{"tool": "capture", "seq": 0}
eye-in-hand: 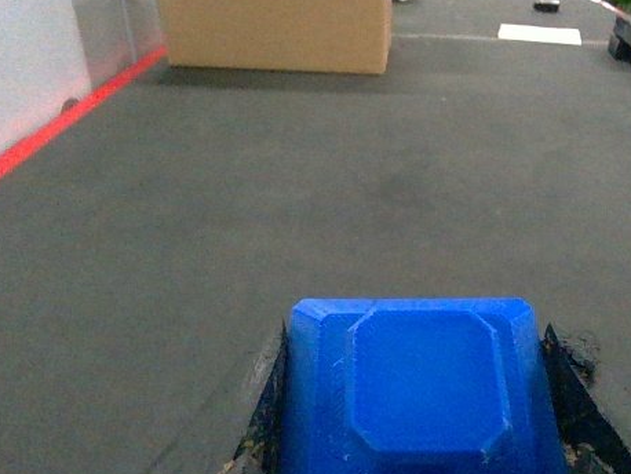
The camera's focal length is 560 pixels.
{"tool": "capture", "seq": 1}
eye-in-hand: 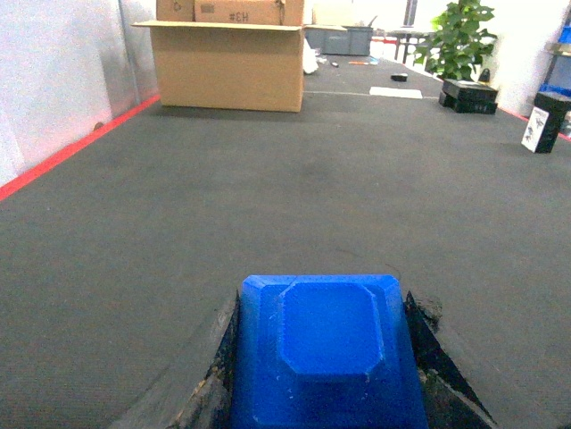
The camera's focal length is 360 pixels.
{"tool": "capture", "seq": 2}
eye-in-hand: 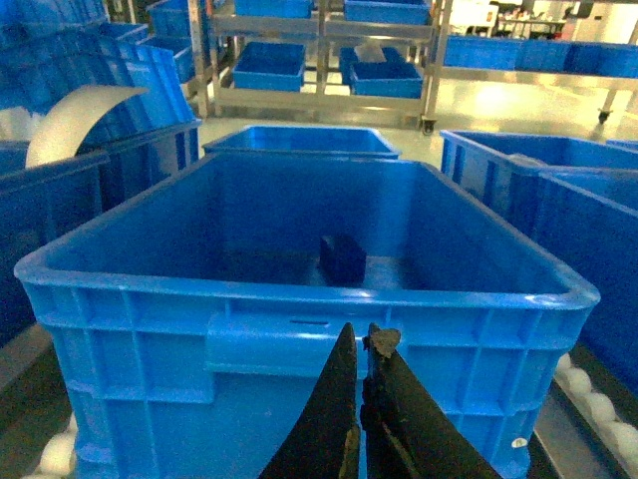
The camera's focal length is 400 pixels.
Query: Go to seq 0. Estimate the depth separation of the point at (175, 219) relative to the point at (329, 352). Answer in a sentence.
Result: Depth-wise, the point at (175, 219) exceeds the point at (329, 352) by 58.8 cm.
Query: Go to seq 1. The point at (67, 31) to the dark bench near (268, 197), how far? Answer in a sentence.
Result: The distance of the point at (67, 31) from the dark bench near (268, 197) is about 66.5 cm.
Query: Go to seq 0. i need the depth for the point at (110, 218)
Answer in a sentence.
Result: The image puts the point at (110, 218) at a depth of 68.5 cm.
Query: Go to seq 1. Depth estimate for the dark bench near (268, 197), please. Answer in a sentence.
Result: The distance between the lens and the dark bench near (268, 197) is 63.9 cm.
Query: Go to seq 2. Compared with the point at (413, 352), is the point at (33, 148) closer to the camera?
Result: no
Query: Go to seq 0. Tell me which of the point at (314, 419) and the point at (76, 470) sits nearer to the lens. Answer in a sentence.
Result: Measured from the camera, the closer of the point at (314, 419) and the point at (76, 470) is the point at (314, 419).
